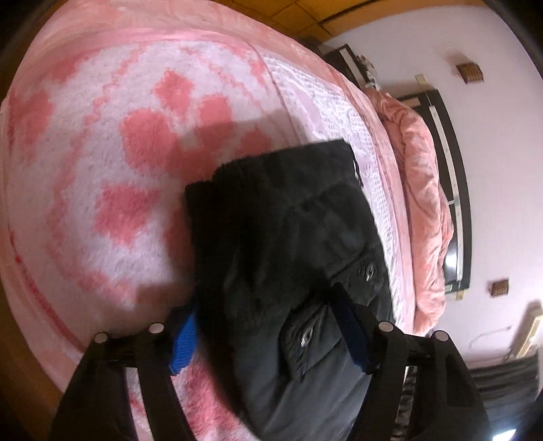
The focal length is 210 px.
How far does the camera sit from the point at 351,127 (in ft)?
1.069

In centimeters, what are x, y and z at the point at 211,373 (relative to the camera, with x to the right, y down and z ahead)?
(-3.5, 8.4, 10.0)

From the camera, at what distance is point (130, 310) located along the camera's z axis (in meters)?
0.070

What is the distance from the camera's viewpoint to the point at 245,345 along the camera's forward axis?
94 mm

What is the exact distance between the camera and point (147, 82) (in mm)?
76

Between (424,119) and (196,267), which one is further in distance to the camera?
(424,119)

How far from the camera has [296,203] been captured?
0.121 metres

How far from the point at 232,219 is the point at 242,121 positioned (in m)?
0.073

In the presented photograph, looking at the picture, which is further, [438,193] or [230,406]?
[438,193]

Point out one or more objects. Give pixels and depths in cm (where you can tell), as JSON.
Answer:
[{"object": "rolled pink quilt", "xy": [424, 190], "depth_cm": 81.8}, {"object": "dark grey-black pants", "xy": [288, 231], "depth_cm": 11.4}, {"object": "fluffy pink-patterned blanket", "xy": [119, 153], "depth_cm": 6.8}, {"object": "dark headboard", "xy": [455, 163]}]

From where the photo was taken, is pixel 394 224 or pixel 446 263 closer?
pixel 394 224

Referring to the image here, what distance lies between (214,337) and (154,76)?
0.488 feet

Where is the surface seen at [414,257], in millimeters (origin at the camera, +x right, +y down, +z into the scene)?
(721, 130, 866)

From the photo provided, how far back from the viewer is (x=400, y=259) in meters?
0.499

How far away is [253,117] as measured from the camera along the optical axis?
136mm

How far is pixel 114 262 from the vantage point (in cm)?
6.6

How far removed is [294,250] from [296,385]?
87mm

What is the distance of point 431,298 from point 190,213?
1.274m
